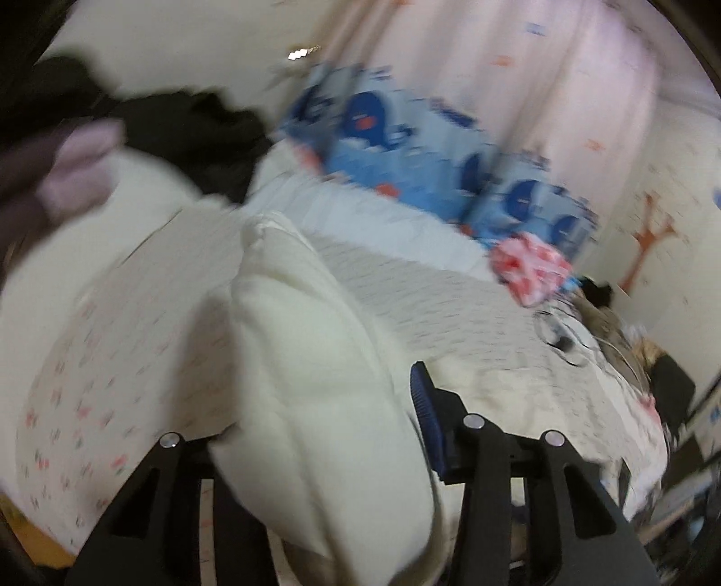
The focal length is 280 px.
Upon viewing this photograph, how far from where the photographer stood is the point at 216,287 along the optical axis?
369mm

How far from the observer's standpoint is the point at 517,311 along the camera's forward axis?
2.489 feet

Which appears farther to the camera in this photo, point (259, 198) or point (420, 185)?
point (420, 185)

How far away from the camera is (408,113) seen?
0.867m

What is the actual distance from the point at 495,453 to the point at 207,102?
851 mm

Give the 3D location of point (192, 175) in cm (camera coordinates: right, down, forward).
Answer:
(-39.7, -29.8, 51.3)

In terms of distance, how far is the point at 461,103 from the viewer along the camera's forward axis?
845mm

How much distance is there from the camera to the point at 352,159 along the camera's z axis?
0.946 meters

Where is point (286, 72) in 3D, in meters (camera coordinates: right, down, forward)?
(-0.318, -0.973, 0.842)

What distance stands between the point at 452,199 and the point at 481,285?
49.8 centimetres

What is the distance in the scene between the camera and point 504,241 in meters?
0.896

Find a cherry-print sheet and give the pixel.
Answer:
[112, 360]

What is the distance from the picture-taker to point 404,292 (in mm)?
594

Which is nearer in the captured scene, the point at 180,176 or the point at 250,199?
the point at 180,176

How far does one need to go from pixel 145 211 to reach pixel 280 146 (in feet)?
1.935

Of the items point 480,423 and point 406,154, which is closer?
point 480,423

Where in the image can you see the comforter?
(306, 360)

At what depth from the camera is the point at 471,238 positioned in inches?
41.95

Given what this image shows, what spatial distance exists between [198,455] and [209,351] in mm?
244
